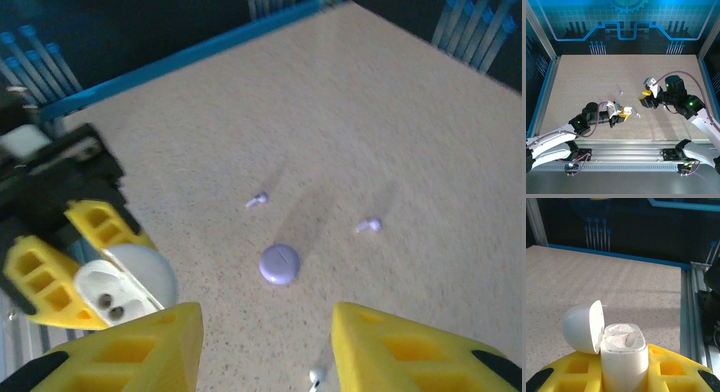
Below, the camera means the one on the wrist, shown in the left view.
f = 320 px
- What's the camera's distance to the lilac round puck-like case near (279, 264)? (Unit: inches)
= 15.0
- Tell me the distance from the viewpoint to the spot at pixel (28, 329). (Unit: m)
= 0.386
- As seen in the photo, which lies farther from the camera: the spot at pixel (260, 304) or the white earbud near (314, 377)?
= spot at pixel (260, 304)
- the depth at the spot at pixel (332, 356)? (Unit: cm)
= 33.8
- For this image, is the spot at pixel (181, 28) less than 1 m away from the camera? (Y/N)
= Y
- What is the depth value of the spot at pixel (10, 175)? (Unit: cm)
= 16.8
